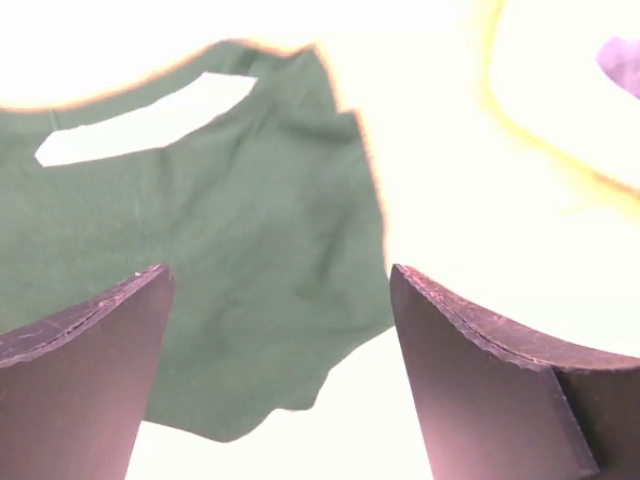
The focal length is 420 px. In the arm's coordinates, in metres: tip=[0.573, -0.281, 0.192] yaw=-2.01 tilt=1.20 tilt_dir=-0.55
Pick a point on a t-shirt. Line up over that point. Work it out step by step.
T-shirt: at (256, 204)
Where the gripper would land: (228, 314)
Offset right in the image: about 0.019 m
Offset up in the image: about 0.084 m
Image right, in the arm's axes = (cos(yaw), sin(yaw)) = (cos(-2.01), sin(-2.01)) = (-0.425, -0.905)
Image up, in the arm's axes = (-sin(yaw), cos(yaw)) = (0.905, -0.425)
Move = offset right * image right + offset up * image up = 0.019 * (-0.425, -0.905) + 0.084 * (0.905, -0.425) = (0.068, -0.053) m
Goal = tip + move = (0.573, -0.281) + (0.068, -0.053) = (0.641, -0.334) m
Length of the move = sqrt(0.068^2 + (-0.053)^2) = 0.086 m
Lined up already (within 0.02 m)? 0.086 >= 0.02, so no
